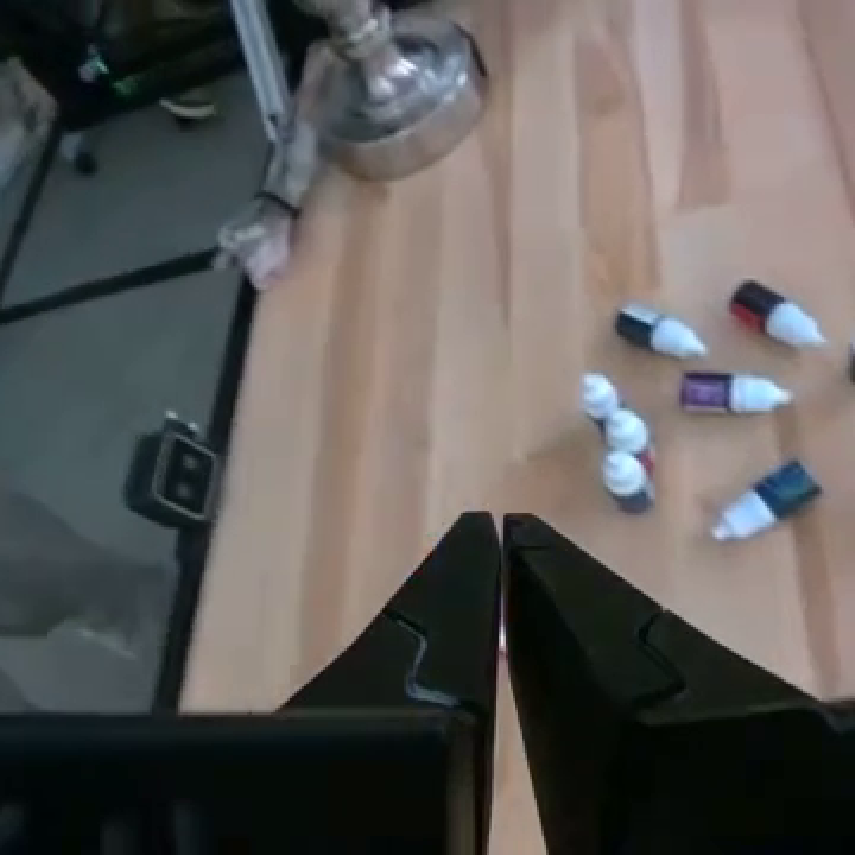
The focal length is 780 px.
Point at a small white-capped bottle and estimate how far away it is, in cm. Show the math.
Pixel: (661, 333)
Endpoints: (616, 316), (704, 351)
Size in pixels = √((704 - 616)² + (351 - 316)²) = 95 px
True size ≈ 4.8 cm
Depth = focal length × true size / size in pixels = 780 × 4.8 / 95 = 39.4 cm
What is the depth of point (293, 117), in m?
0.62
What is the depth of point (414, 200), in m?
0.53
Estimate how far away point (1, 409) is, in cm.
206.3
